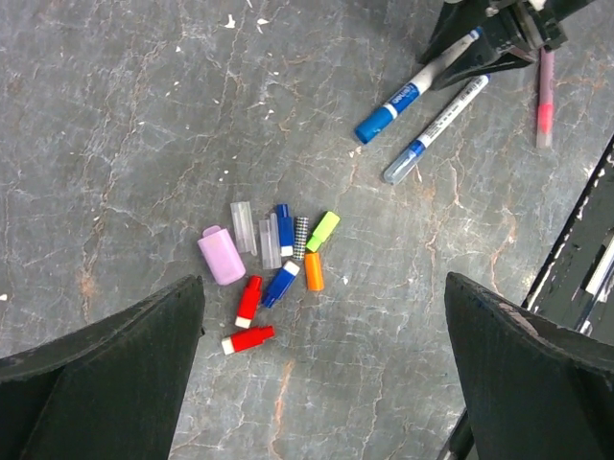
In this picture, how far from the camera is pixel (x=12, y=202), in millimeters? 309
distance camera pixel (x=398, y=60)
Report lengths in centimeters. 35.2
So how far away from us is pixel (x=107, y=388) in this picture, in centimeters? 8.6
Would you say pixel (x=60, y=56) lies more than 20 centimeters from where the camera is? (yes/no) yes
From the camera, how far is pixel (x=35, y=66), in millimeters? 309
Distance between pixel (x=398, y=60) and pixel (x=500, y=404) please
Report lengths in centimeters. 31.8
